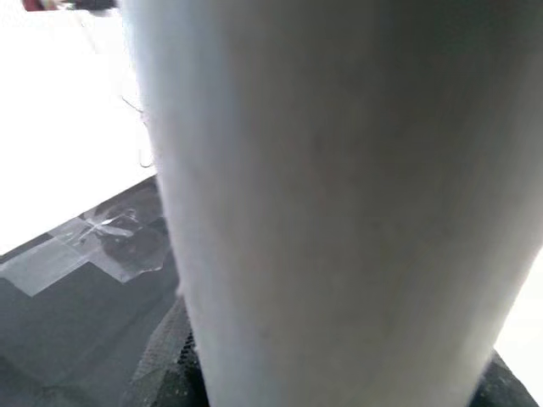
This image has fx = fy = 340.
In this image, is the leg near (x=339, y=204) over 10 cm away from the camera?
Nope
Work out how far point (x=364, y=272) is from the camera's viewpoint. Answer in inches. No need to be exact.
Approximately 2 in
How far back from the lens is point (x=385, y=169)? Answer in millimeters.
Approximately 41 mm
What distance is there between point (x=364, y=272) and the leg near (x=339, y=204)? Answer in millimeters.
Approximately 11 mm
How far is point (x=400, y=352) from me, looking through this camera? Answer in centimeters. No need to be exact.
Approximately 5 cm
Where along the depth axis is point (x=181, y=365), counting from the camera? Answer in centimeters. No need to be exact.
Approximately 6 cm
